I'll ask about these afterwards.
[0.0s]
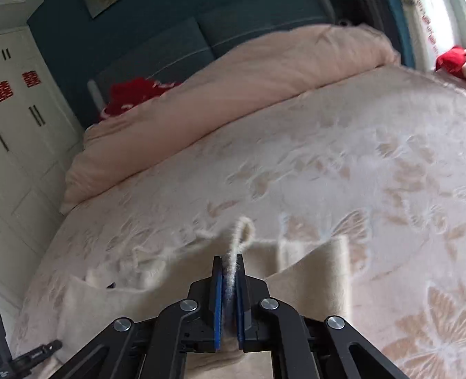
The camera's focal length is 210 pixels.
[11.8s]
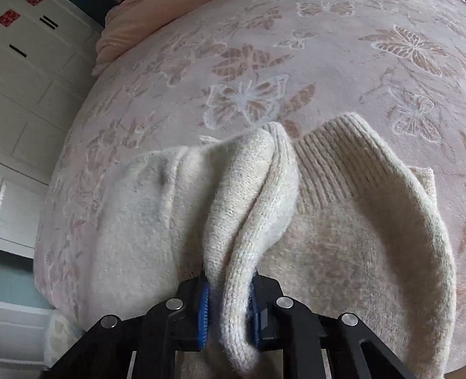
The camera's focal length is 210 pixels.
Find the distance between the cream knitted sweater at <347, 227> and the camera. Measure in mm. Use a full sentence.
The cream knitted sweater at <347, 227> is at a depth of 130 mm.
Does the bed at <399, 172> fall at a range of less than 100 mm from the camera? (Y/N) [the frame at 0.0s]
N
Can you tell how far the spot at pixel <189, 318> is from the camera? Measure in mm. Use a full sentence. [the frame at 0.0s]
The estimated depth of the spot at pixel <189, 318> from the camera is 65 mm.
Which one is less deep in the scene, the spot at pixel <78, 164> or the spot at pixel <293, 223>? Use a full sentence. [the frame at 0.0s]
Comparing the spot at pixel <78, 164> with the spot at pixel <293, 223>, the nearer to the camera is the spot at pixel <293, 223>.
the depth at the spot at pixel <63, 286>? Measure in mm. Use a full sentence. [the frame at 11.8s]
The range from the camera to the spot at pixel <63, 286> is 276 mm.
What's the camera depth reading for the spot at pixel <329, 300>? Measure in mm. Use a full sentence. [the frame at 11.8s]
The range from the camera to the spot at pixel <329, 300> is 116 mm.
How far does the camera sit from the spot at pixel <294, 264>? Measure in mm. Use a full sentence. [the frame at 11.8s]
The distance from the camera to the spot at pixel <294, 264> is 136 mm.
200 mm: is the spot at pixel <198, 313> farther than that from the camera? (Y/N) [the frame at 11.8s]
N
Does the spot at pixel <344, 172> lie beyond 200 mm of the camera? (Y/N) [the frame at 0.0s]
Y
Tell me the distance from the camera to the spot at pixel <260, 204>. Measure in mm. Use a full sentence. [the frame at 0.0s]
The spot at pixel <260, 204> appears at a camera distance of 313 mm.
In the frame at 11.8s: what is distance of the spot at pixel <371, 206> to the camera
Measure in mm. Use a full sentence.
The camera's distance to the spot at pixel <371, 206> comes out to 124 mm.
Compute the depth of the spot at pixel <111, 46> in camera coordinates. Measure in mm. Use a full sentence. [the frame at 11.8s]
The depth of the spot at pixel <111, 46> is 717 mm.
